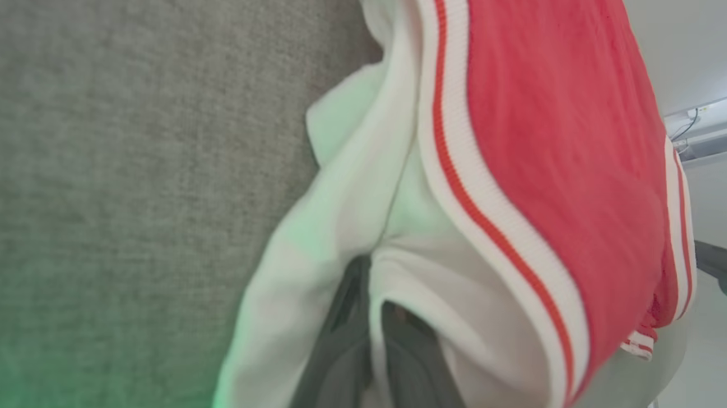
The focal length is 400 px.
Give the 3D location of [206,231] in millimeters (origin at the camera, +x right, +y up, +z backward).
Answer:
(-30, -5, -78)

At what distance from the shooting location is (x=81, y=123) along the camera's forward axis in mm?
66

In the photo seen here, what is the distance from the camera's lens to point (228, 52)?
0.272 ft

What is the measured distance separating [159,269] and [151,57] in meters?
0.038

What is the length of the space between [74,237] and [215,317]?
28 millimetres

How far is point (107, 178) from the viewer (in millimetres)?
68

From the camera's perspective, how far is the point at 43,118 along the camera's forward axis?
63 millimetres

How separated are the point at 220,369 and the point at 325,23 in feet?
0.267

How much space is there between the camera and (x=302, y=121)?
3.65 inches

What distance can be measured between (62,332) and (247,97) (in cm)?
5.3

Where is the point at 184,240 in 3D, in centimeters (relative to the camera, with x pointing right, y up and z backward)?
(-3.3, -0.7, -7.5)

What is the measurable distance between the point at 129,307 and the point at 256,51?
5.6 centimetres

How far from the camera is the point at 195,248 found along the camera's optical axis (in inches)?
3.01

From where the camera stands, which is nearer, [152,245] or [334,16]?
[152,245]

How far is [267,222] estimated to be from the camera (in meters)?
0.086

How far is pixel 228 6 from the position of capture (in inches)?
3.29

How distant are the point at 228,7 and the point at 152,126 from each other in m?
0.031

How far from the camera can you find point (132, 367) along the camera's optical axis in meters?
0.069

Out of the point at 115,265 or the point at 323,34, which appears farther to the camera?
the point at 323,34

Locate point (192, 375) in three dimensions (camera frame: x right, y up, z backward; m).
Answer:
(-0.032, -0.032, -0.075)
